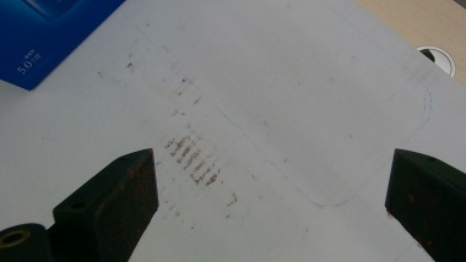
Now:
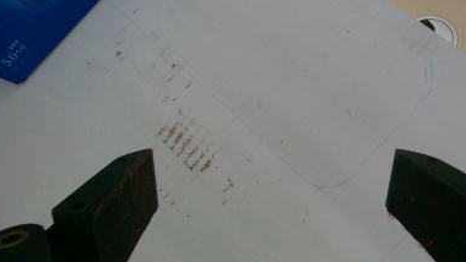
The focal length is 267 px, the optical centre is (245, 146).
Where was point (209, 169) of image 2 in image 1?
[214, 183]
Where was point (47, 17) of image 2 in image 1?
[62, 28]
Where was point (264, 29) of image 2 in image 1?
[273, 51]
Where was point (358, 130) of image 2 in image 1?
[359, 153]
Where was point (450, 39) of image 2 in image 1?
[448, 70]
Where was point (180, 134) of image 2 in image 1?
[188, 147]
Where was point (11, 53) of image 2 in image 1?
[26, 61]
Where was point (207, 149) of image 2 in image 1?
[214, 164]
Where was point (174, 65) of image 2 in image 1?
[184, 80]
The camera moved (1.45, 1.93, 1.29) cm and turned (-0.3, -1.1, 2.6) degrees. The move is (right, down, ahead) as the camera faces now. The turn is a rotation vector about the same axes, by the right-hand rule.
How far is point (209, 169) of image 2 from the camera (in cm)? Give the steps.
Same point in image 1: (214, 183)
Lens distortion: small
Without the rotation = (214, 183) rotated by (0.3, 1.1, -2.6) degrees = (221, 183)
Shift in y = 183 - 169 = 14 px
Pixels from centre = 183 - 146 = 37 px
Depth = (focal length × move down - pixels from centre × move ahead) / shift = (267 × 1.93 - 37 × 1.29) / 14 = (515.31 - 47.73) / 14 = 467.58 / 14 = 33.4 cm
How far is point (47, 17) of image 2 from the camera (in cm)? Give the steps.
Same point in image 1: (62, 28)
Lens distortion: small
Without the rotation = (62, 28) rotated by (0.3, 1.1, -2.6) degrees = (64, 36)
Shift in y = 36 - 17 = 19 px
Pixels from centre = 36 - 146 = -110 px
Depth = (focal length × move down - pixels from centre × move ahead) / shift = (267 × 1.93 - (-110) × 1.29) / 19 = (515.31 - (-141.9)) / 19 = 657.21 / 19 = 34.6 cm
